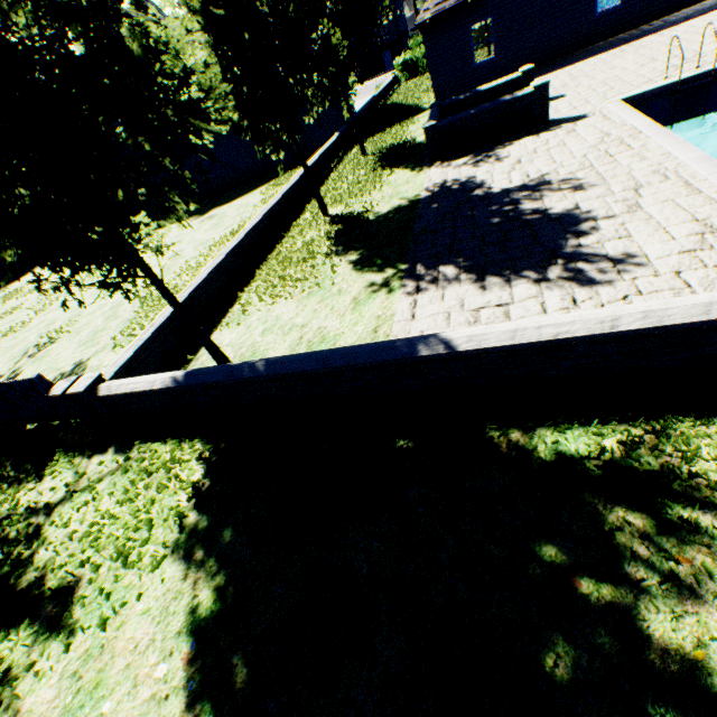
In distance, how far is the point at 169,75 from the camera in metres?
4.50

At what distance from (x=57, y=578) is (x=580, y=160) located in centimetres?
1180

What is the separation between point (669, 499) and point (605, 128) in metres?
9.68

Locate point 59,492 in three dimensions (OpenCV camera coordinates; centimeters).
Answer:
(-488, 219, 586)

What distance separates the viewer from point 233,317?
8.45m

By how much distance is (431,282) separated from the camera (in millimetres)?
6461

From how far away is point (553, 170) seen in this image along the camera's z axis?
26.4 feet

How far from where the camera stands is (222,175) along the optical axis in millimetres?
23734

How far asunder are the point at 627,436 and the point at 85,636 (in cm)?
586

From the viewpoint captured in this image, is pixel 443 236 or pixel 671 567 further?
pixel 443 236

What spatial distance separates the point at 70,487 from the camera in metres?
5.85

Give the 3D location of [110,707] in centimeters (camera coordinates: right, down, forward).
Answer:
(-223, 313, 322)

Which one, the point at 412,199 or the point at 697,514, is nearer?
the point at 697,514

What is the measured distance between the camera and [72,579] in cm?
441

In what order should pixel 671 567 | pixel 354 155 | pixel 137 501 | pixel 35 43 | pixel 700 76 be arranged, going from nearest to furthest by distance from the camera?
1. pixel 671 567
2. pixel 35 43
3. pixel 137 501
4. pixel 700 76
5. pixel 354 155

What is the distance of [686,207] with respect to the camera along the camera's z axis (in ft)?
17.9

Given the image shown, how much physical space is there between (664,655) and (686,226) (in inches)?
216

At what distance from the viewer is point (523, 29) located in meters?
16.2

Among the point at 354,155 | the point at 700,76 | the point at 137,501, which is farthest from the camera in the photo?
the point at 354,155

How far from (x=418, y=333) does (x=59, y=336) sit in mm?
13114

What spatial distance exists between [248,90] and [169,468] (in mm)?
8852

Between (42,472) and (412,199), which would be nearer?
(42,472)

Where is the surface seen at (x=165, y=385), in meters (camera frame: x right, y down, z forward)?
(-2.99, 0.43, 5.55)
